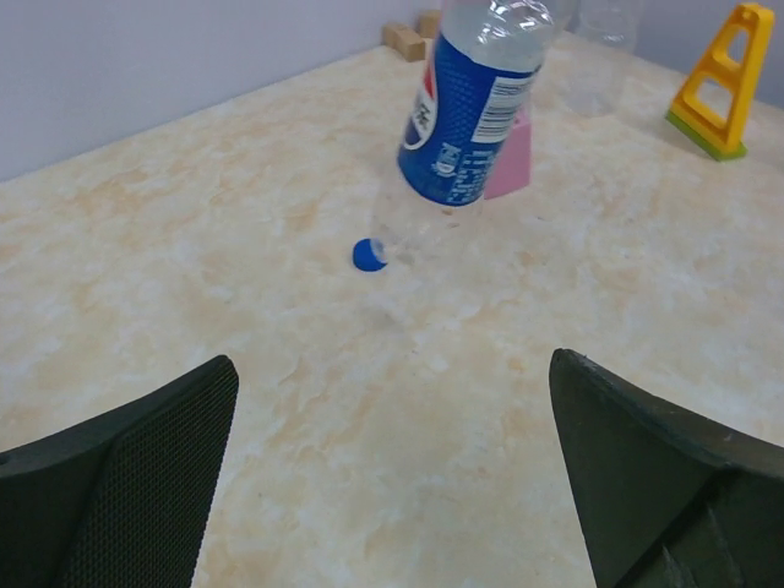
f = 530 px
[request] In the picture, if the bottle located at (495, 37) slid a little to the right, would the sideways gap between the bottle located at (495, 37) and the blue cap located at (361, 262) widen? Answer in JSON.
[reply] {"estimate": "yes"}
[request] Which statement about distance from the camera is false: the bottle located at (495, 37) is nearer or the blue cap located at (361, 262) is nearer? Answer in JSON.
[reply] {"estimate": "the blue cap is nearer"}
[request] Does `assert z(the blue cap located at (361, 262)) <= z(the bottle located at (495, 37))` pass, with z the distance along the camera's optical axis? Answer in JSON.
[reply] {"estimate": "no"}
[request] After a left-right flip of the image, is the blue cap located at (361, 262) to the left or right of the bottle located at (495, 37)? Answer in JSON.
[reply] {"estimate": "right"}
